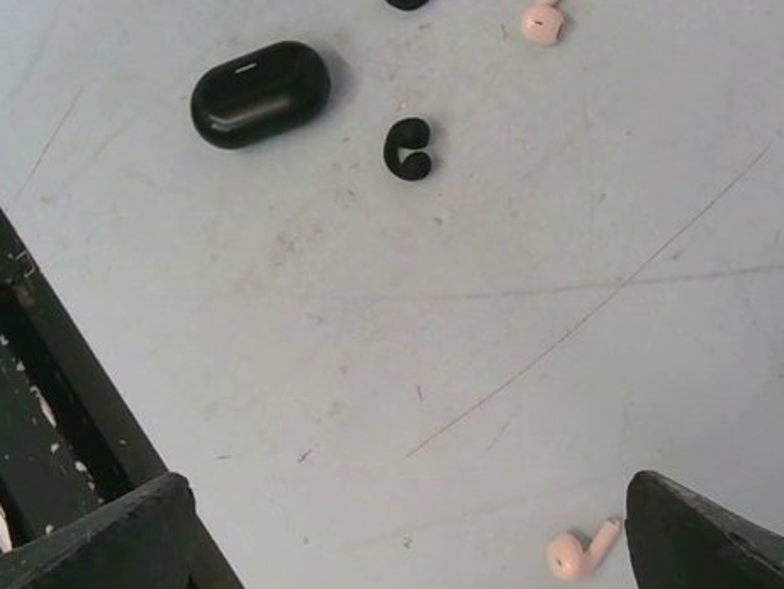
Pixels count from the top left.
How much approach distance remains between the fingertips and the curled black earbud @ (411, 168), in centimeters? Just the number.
19.8

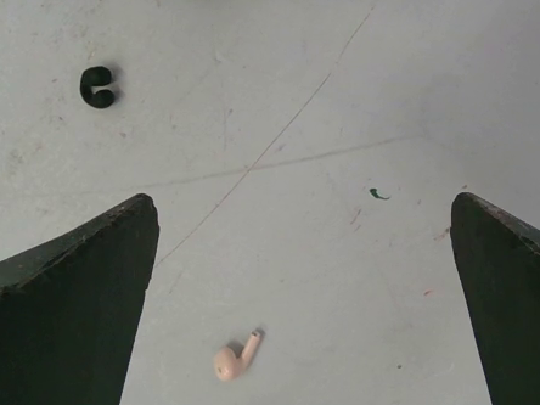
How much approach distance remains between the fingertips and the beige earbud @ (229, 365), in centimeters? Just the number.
0.9

